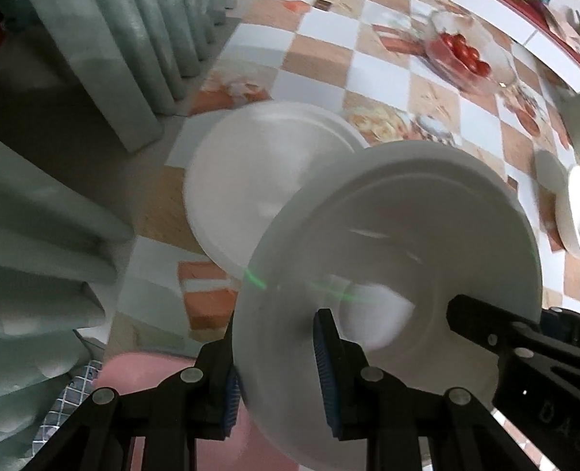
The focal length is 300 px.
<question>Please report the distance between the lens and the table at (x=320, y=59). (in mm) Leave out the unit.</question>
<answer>269</answer>
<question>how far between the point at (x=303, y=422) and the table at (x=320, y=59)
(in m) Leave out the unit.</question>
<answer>0.307</answer>
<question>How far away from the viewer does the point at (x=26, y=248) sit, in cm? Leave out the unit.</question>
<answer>38.2</answer>
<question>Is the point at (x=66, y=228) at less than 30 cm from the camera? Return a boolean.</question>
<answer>false</answer>
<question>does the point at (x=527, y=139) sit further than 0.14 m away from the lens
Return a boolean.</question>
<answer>true</answer>
